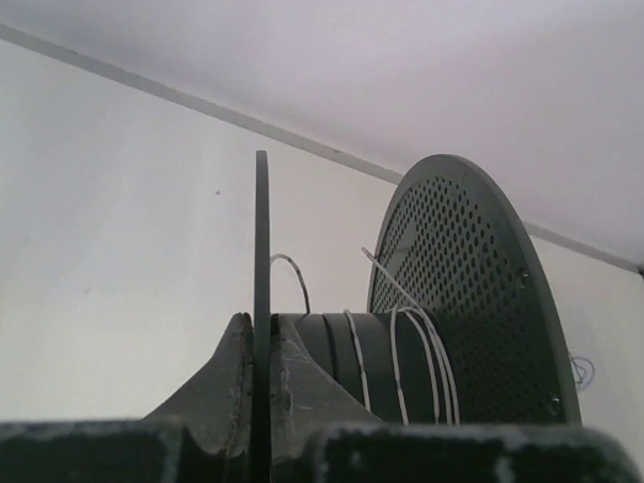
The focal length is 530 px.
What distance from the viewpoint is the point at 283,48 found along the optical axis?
23.13 inches

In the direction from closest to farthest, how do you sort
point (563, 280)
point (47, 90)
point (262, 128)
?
point (47, 90), point (262, 128), point (563, 280)

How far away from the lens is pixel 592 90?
2.070ft

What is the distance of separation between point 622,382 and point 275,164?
23.52 inches

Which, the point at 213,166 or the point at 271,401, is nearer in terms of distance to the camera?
the point at 271,401

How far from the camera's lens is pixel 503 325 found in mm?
146

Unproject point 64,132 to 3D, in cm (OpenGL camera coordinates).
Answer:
(-26.6, 11.3, -52.7)

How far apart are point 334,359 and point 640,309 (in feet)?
2.95

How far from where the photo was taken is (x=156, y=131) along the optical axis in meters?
0.58

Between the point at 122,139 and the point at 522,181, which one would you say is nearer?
the point at 122,139

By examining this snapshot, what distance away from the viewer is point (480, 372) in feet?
0.51

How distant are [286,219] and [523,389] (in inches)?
19.75

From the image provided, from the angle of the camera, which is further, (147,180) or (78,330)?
(147,180)

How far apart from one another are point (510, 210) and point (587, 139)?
0.63 m

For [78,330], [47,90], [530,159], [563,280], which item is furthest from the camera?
[563,280]

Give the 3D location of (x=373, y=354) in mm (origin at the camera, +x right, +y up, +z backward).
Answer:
(17, -37, -176)

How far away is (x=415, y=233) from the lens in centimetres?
21.4

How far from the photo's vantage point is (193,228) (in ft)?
1.83

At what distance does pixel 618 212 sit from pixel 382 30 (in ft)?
1.65

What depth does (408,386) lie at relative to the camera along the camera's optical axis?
6.71 inches

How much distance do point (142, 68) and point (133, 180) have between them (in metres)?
0.15

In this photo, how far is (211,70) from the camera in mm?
616

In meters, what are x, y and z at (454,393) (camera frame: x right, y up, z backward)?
(0.041, -0.048, -0.168)
